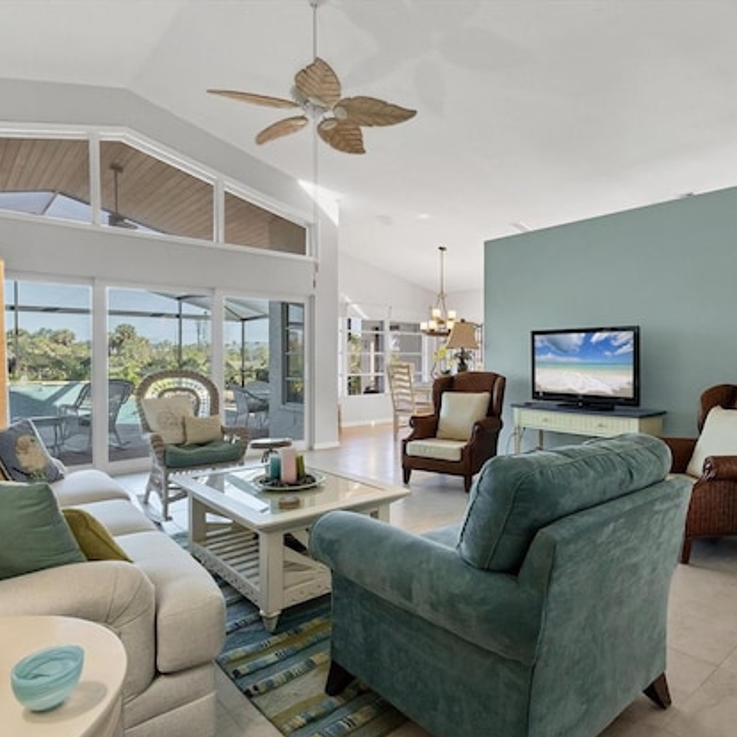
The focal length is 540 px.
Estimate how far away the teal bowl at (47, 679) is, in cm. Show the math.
Opposite edges: (10, 678), (80, 678)
Physical size ≈ 11.7 cm
Size in the image = 80 − 10 = 70 px
Depth = focal length × physical size / size in the image = 540 × 11.7 / 70 = 90.3 cm
